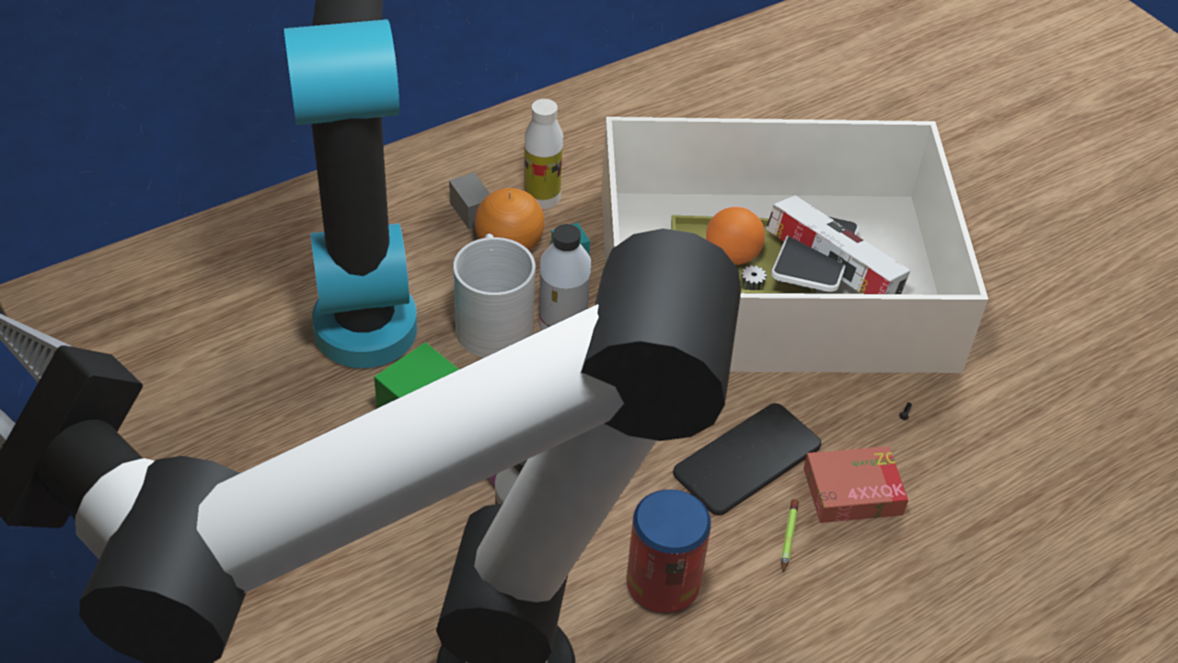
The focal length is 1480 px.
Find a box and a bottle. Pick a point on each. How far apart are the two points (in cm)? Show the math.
Box: pixel (839, 247), depth ~ 172.3 cm
Bottle: pixel (563, 277), depth ~ 162.0 cm
Gap across the image ~ 32.2 cm
Depth gap = 172.3 - 162.0 = 10.3 cm
Distance = sqrt(gap across the image**2 + depth gap**2) = sqrt(32.2**2 + 10.3**2) = 33.8 cm
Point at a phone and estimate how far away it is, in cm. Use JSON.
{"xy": [746, 459], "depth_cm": 157.6}
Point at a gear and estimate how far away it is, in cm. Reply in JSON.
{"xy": [753, 278], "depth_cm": 173.9}
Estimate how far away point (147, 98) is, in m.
3.017
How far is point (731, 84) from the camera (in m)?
2.028
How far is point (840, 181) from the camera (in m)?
1.859
